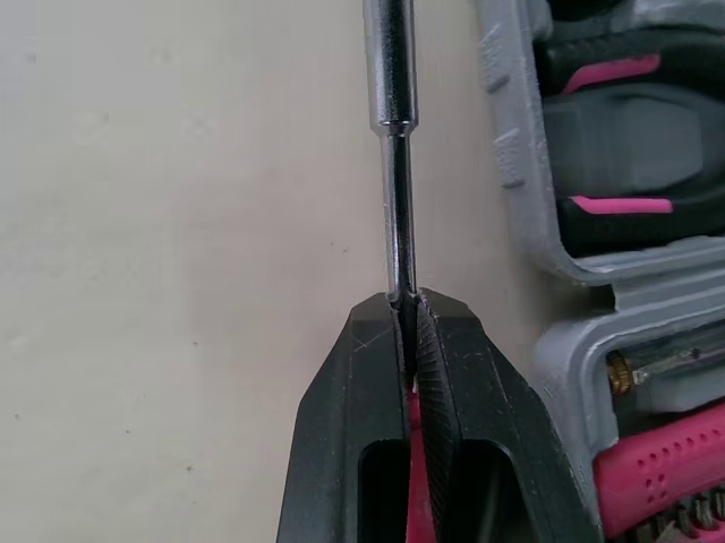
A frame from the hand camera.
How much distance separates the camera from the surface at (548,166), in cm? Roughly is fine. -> 10 cm.
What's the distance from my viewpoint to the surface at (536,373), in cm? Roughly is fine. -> 12 cm.
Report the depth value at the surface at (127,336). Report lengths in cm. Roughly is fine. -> 10 cm.
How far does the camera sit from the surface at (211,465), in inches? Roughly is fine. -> 4 in.
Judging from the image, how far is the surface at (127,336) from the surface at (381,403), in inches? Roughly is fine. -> 3 in.
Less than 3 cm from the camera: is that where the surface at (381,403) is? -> Nope.
